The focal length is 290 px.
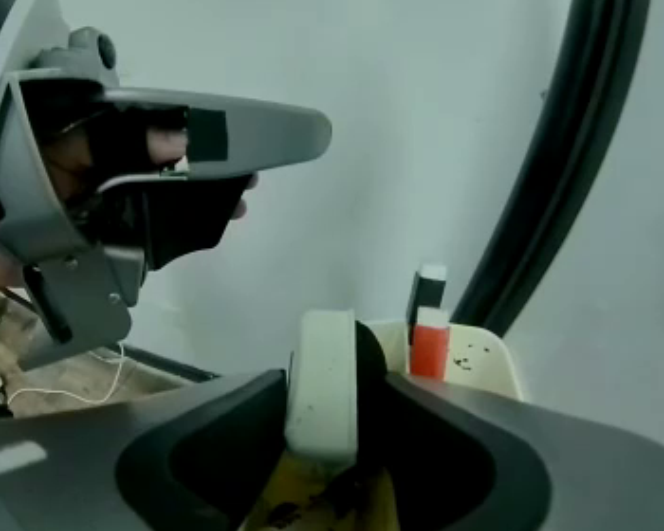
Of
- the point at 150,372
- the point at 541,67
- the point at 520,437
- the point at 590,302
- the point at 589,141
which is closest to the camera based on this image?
the point at 520,437

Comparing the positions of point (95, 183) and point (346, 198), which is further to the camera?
point (346, 198)

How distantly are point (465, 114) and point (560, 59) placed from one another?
1.268 ft

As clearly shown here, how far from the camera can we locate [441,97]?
1.329 feet

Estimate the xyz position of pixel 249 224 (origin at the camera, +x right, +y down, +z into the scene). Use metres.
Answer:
(-0.179, -0.086, 0.603)

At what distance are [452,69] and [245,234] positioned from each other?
51.7 cm

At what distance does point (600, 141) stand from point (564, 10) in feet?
1.582

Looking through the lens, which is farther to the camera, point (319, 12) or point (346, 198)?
point (346, 198)

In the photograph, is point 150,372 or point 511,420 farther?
point 150,372

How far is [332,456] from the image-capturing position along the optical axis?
3.37 inches

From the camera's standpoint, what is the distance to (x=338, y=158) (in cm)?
49.5

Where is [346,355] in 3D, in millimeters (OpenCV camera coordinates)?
(5, 32, 100)

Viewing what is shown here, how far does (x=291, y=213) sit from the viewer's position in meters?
0.571

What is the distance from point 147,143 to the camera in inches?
3.64

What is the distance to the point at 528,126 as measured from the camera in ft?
1.298

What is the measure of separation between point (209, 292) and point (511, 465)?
0.786 m

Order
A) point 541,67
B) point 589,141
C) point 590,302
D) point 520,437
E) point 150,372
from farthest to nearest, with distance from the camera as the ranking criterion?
point 150,372 > point 590,302 > point 541,67 > point 589,141 > point 520,437

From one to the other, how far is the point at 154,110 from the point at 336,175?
450 mm

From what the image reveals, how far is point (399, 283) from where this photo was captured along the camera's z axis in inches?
24.66

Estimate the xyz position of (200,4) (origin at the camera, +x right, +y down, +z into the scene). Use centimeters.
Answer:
(-24.1, -45.0, 36.3)

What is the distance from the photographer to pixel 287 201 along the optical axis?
22.00 inches

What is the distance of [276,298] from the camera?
0.712 metres

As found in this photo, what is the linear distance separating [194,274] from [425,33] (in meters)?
0.732
